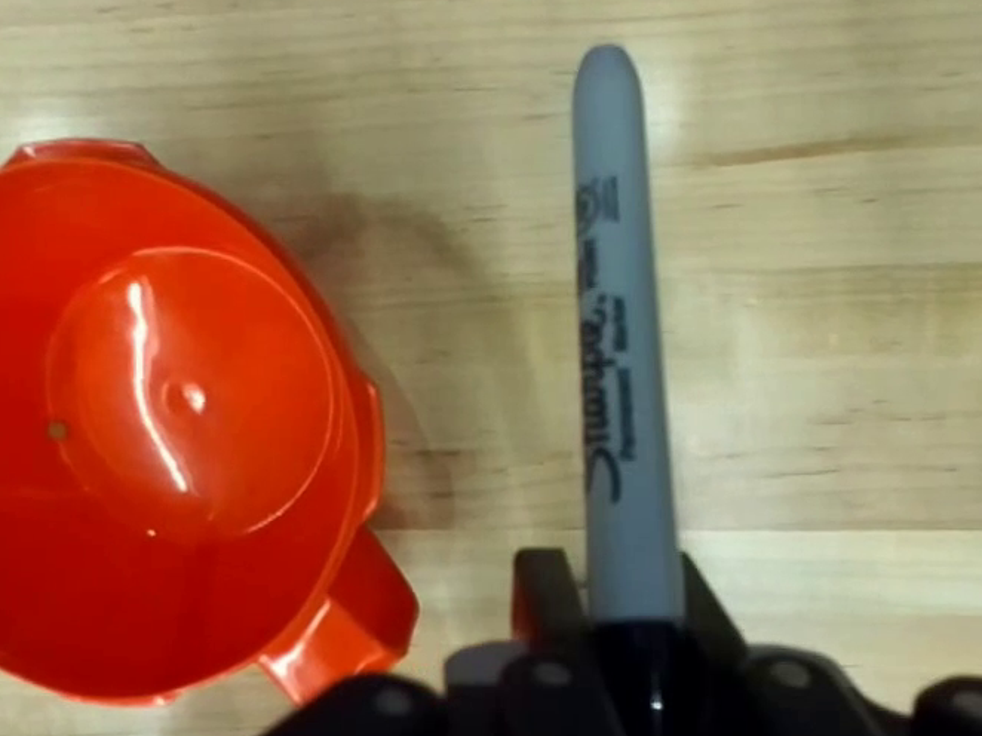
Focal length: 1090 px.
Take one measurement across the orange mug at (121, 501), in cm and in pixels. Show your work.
Real span ~ 14.3 cm
Edge pixels: (55, 142), (158, 701)
Span in the image = sqrt((158 - 55)**2 + (701 - 142)**2) = 568 px
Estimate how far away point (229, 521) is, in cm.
35.2
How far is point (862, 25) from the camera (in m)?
0.297
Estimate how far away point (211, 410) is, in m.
0.346
